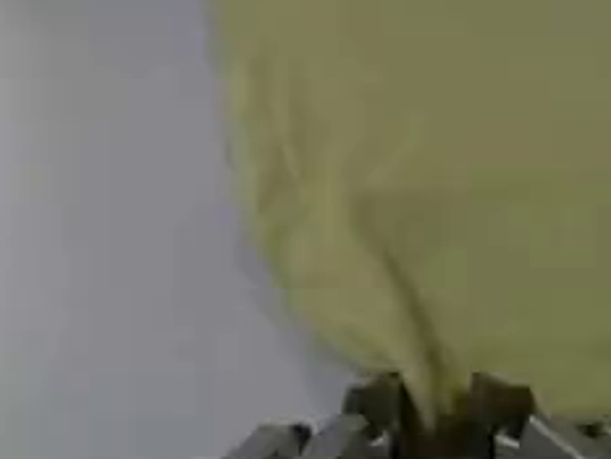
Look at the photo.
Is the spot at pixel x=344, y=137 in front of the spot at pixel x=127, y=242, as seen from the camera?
no
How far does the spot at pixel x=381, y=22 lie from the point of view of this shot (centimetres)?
around 45.6 centimetres
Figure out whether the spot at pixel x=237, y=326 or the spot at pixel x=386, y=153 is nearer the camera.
the spot at pixel x=237, y=326
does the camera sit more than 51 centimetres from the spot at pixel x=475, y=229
no
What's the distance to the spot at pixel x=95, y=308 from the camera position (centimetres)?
around 27.0 centimetres
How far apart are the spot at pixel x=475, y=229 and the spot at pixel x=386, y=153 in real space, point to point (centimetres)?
around 5.9 centimetres
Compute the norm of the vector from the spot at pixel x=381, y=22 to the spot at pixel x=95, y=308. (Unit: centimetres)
around 25.2 centimetres
